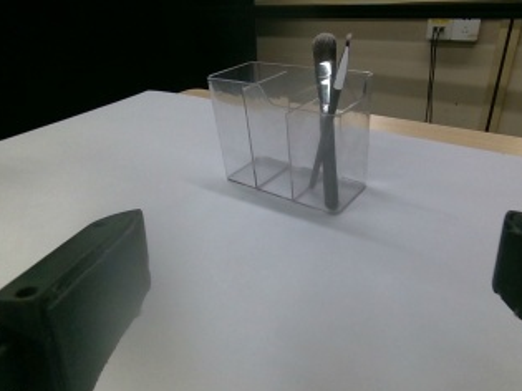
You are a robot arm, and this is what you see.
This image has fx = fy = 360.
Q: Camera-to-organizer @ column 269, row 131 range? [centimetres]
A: 28.8 centimeters
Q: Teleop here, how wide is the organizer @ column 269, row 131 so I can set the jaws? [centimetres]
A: 13.2 centimeters
